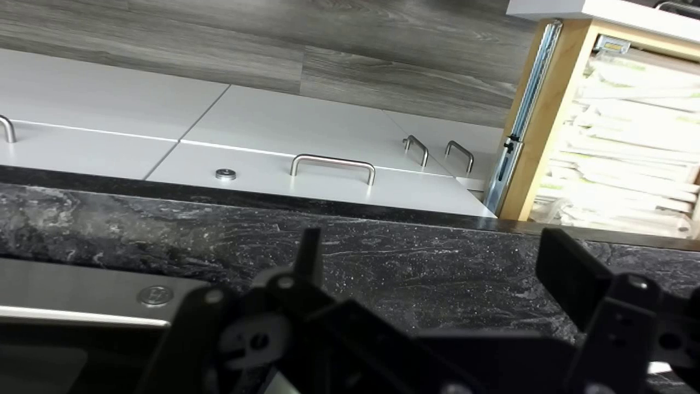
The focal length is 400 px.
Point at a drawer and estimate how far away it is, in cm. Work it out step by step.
Location: (404, 189)
Endpoints: (163, 161), (473, 195)
Size in the image = sqrt((473 - 163)**2 + (195 - 161)**2) = 312 px
Actual size ~ 41.2 cm
Distance from the camera = focal length * actual size / size in the image = 400 * 41.2 / 312 = 52.8 cm
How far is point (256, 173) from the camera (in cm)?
49.7
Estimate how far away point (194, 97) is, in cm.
83.9
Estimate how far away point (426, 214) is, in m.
0.446
